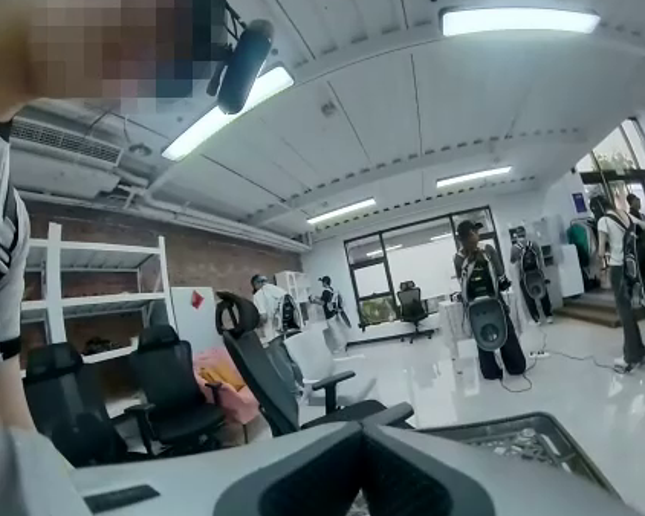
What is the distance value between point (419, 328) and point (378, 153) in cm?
292.3

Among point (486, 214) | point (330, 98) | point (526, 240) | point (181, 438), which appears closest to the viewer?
point (181, 438)

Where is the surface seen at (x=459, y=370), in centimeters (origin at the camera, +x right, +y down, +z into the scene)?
(139.9, 113.2, 191.5)

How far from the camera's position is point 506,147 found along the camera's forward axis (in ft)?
7.421

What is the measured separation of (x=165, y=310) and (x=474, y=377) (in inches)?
113.49

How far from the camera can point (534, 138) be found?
2.101 m

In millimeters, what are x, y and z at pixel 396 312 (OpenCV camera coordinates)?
(1287, 931, 3795)

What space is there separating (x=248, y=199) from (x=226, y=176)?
0.601m

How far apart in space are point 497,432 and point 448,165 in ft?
10.921

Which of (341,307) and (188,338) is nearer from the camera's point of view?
(188,338)

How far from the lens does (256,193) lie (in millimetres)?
3054

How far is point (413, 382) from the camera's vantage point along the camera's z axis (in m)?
1.973

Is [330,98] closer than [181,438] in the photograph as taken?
No

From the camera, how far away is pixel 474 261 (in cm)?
163.6

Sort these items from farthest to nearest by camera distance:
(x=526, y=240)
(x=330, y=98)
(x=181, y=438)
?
(x=526, y=240) → (x=330, y=98) → (x=181, y=438)

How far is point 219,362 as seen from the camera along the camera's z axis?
186.4 centimetres

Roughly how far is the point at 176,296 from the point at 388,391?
2.167m

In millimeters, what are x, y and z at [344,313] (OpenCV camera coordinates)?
(381, 984, 3991)

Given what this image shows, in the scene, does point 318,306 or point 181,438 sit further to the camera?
point 318,306

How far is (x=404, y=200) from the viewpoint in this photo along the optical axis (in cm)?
386.5

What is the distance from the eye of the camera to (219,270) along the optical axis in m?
3.108

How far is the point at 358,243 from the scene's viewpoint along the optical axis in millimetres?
4084

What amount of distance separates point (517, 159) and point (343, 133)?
2.572 meters
